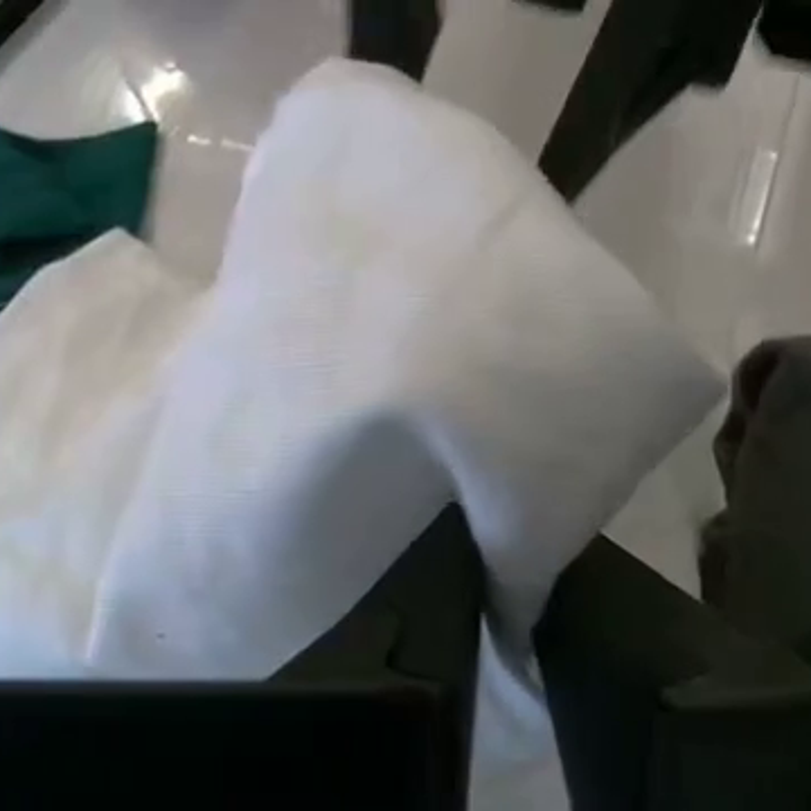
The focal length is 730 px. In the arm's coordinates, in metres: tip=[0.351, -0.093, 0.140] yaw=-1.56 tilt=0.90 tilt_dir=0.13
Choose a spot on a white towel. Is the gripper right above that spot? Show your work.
White towel: at (496, 508)
Spot straight below the gripper: (512, 539)
Error right in the image ≈ -0.001 m
Error up in the image ≈ -0.005 m, after correcting for the viewing angle (in raw pixels, the point is above the landing spot)
Image right, in the arm's axes = (cos(yaw), sin(yaw)) = (cos(-1.56), sin(-1.56)) = (0.011, -1.000)
Image up, in the arm's axes = (-sin(yaw), cos(yaw)) = (1.000, 0.011)
Move = error right · image right + error up · image up = -0.001 · (0.011, -1.000) + (-0.005) · (1.000, 0.011) = (-0.005, 0.001) m
Goal = tip + move = (0.351, -0.093) + (-0.005, 0.001) = (0.346, -0.092) m
Length of the move = √((-0.005)² + 0.001²) = 0.005 m
Lined up (within 0.02 m)? 0.005 < 0.02, so yes
